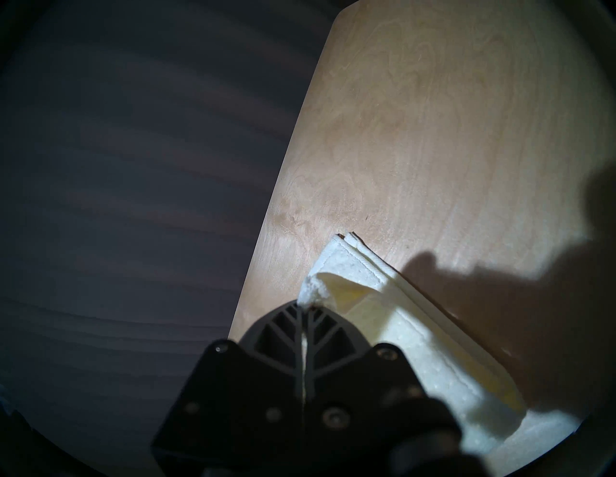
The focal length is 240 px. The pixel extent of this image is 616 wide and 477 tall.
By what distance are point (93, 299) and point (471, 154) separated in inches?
47.10

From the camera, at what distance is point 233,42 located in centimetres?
66.6

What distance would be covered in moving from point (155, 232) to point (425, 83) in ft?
3.04

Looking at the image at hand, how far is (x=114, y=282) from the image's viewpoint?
2.688ft

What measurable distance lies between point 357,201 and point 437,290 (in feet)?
0.35

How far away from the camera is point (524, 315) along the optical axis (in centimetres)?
9.9

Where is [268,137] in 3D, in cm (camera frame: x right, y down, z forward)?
(-13.4, -36.9, 85.3)

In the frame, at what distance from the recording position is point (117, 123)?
62.9 cm

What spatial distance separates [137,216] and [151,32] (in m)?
0.61

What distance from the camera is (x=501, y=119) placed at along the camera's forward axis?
12.1 cm

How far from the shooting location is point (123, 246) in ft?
2.59

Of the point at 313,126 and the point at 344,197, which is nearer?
the point at 344,197

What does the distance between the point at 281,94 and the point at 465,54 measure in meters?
0.79

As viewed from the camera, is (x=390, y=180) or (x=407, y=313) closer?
(x=407, y=313)

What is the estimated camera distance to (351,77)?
0.857 feet

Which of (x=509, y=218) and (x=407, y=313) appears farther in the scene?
(x=407, y=313)

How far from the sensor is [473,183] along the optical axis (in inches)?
5.28

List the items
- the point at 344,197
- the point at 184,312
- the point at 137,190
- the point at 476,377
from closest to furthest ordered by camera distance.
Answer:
the point at 476,377
the point at 344,197
the point at 137,190
the point at 184,312

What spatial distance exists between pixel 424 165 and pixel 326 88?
0.702 ft

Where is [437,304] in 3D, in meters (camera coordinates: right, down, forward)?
(0.084, 0.043, 0.141)

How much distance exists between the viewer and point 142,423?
1.14m

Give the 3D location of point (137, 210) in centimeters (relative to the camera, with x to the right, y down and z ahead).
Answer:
(-58.8, -9.2, 76.6)

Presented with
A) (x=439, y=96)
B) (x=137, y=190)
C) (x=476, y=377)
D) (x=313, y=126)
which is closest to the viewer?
(x=476, y=377)
